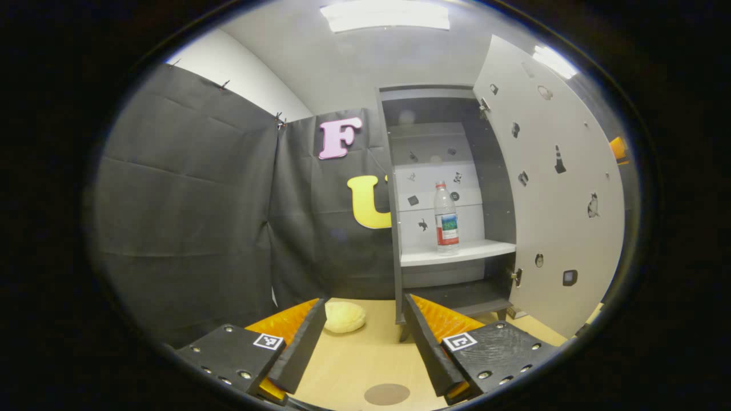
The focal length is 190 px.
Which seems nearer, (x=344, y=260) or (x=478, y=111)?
(x=478, y=111)

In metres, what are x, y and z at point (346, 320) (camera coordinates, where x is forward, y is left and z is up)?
(0.511, 0.065, -0.447)

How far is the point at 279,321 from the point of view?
0.304 feet

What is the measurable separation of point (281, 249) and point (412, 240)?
0.753 meters

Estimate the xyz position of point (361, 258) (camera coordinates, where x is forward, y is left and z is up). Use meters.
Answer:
(0.894, 0.017, -0.301)

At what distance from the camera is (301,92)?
1.980 meters

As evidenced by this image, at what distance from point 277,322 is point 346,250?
85.1 cm

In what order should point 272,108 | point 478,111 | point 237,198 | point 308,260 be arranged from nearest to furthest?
1. point 478,111
2. point 237,198
3. point 308,260
4. point 272,108

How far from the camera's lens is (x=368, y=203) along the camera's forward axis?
93.1cm

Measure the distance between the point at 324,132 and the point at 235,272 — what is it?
112.8 centimetres

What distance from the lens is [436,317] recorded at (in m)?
0.100

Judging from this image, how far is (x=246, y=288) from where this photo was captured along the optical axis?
70.0 cm

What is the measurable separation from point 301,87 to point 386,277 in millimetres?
2707

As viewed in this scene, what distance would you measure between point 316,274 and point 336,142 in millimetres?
941

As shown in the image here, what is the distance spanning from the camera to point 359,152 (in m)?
1.058

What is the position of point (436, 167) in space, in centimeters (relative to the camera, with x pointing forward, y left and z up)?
(75.8, -32.1, 20.5)

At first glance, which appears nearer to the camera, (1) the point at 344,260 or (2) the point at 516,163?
(2) the point at 516,163

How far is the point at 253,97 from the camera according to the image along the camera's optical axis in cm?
118.3

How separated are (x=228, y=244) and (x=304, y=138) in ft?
3.012

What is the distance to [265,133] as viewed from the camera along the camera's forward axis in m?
1.046

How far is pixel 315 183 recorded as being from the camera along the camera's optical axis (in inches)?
40.83

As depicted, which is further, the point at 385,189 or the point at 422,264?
the point at 385,189

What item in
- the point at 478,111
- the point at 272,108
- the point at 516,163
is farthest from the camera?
the point at 272,108
